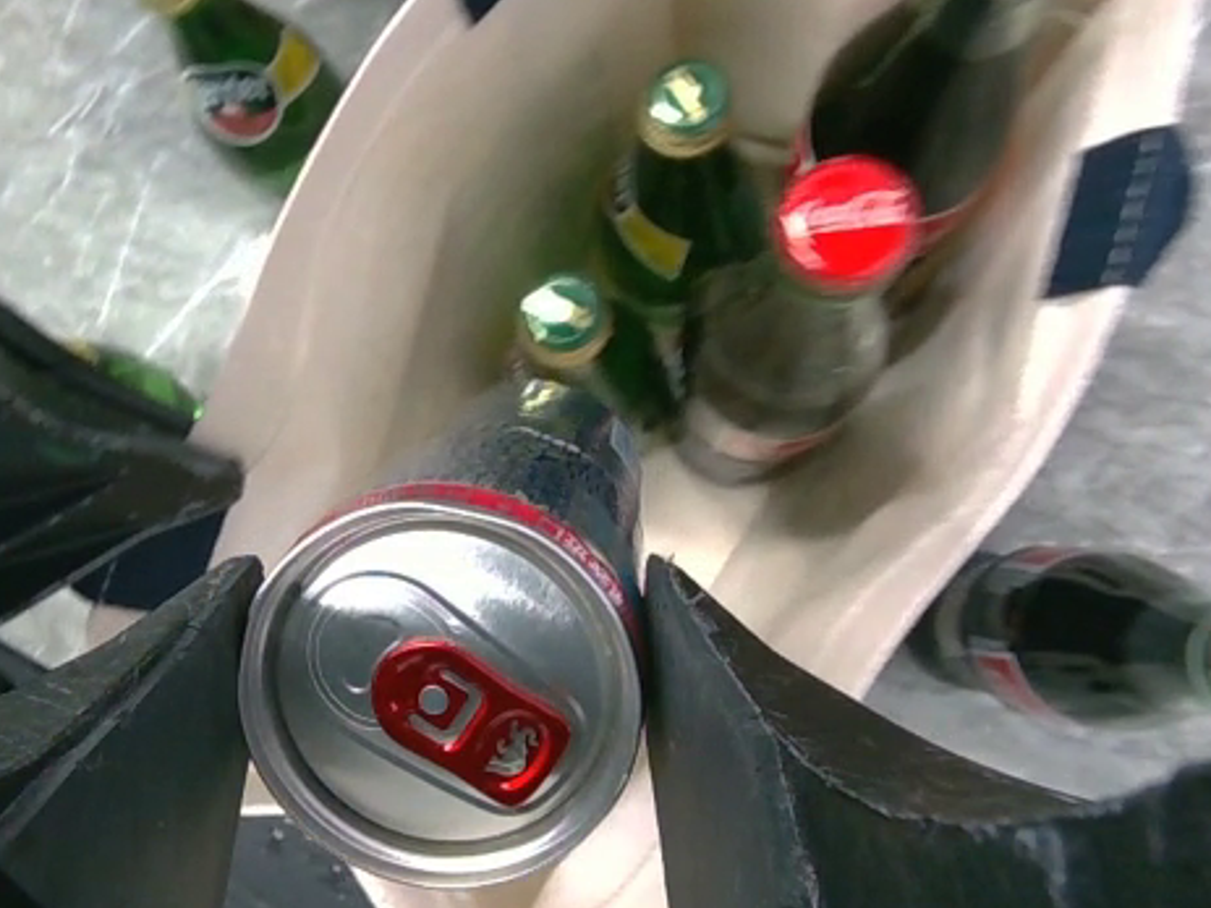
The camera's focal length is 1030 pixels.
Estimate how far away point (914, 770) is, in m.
0.07
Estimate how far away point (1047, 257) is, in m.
0.24
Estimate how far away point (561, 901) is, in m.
0.27
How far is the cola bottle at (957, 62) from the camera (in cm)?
26.7
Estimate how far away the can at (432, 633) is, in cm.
12.9
